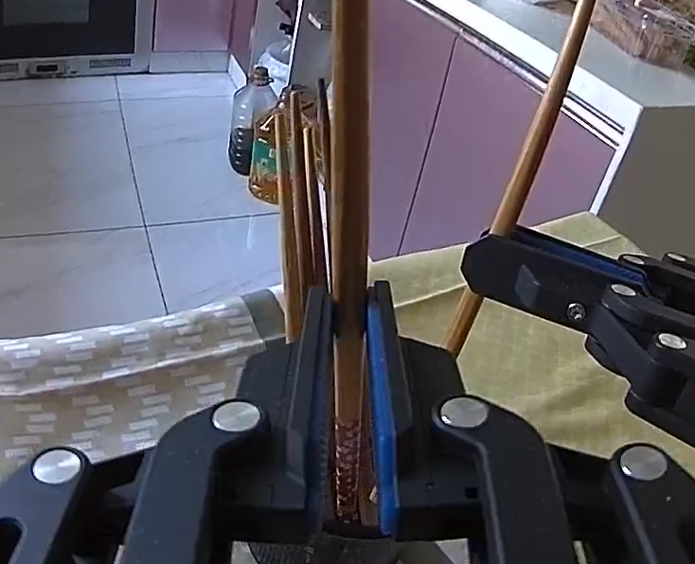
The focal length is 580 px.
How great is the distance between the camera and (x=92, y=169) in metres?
1.67

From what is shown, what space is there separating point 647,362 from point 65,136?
78.51 inches

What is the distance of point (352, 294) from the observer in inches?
4.56

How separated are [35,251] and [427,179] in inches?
39.47

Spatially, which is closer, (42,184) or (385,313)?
(385,313)

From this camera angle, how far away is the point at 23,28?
6.073ft

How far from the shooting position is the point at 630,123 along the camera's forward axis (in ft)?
2.19

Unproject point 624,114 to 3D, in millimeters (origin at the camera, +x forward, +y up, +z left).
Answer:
(674, 203, -362)

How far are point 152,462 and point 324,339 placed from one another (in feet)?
0.13

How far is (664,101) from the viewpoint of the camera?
26.96 inches

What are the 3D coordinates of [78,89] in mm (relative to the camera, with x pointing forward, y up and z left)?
(2016, 710, 1062)

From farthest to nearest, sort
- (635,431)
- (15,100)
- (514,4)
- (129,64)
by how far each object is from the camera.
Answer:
1. (129,64)
2. (15,100)
3. (514,4)
4. (635,431)

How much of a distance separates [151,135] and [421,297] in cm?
168.8

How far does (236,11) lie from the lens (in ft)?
7.13

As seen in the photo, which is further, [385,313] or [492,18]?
[492,18]

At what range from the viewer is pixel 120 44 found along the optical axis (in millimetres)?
2072

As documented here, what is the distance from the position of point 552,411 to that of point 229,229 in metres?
1.34

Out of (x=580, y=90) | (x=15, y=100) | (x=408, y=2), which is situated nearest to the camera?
(x=580, y=90)

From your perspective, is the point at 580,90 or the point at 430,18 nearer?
the point at 580,90

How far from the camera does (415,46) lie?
3.594ft

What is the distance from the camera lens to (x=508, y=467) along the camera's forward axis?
7.3 centimetres

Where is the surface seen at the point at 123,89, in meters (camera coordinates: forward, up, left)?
(2.075, 0.724, 0.885)

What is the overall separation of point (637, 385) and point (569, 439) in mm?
265
